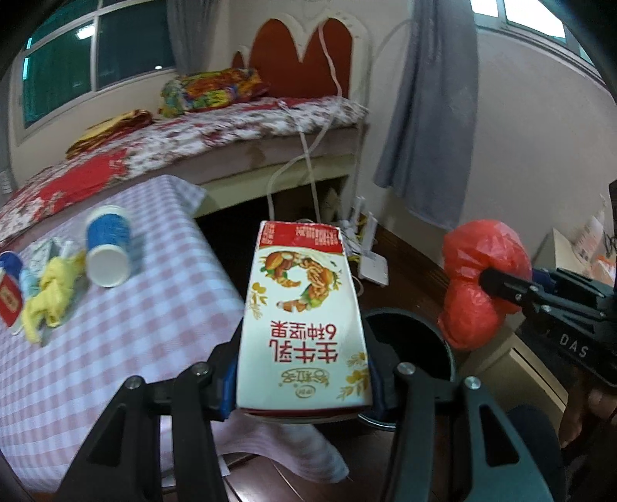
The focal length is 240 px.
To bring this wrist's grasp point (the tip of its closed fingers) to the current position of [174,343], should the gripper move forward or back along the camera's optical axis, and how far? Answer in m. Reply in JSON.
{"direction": "forward", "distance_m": 0.032}

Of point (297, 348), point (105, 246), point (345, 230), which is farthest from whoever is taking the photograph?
point (345, 230)

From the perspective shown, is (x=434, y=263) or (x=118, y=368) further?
(x=434, y=263)

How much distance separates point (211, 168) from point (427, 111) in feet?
1.91

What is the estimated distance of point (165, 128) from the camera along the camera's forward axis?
24.38 inches

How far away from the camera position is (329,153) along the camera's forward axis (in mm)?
776

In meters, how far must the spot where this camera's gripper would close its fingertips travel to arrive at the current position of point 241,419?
0.08

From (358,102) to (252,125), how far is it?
1.486ft

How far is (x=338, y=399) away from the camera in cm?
7.4

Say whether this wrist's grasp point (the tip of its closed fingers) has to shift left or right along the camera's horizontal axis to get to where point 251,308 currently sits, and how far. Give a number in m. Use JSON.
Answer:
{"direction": "left", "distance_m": 0.021}

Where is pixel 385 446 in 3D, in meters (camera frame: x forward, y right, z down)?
(0.414, 0.201, 0.440)

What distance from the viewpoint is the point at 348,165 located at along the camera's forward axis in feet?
2.89

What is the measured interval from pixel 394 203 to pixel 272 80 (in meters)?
0.98

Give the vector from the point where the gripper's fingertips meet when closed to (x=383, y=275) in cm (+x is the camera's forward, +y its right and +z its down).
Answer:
(68.6, 29.7, 0.9)

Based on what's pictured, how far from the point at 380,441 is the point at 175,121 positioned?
52.64 inches

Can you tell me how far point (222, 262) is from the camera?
87.1 centimetres

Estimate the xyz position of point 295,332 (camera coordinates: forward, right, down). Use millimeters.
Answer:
(93, -2, 28)

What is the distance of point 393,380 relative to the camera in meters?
0.07

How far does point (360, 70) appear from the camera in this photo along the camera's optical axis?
0.63m

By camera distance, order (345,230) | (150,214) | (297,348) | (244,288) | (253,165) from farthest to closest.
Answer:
(345,230), (244,288), (253,165), (150,214), (297,348)

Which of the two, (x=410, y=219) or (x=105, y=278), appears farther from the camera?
(x=410, y=219)

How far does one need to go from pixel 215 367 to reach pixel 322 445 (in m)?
0.19

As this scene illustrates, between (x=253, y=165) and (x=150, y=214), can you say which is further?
(x=253, y=165)

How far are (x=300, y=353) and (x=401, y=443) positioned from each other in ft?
0.17

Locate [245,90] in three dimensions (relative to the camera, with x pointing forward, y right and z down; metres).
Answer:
(1.064, -0.326, -0.991)

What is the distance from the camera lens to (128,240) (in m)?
0.21

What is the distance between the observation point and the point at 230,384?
0.07m
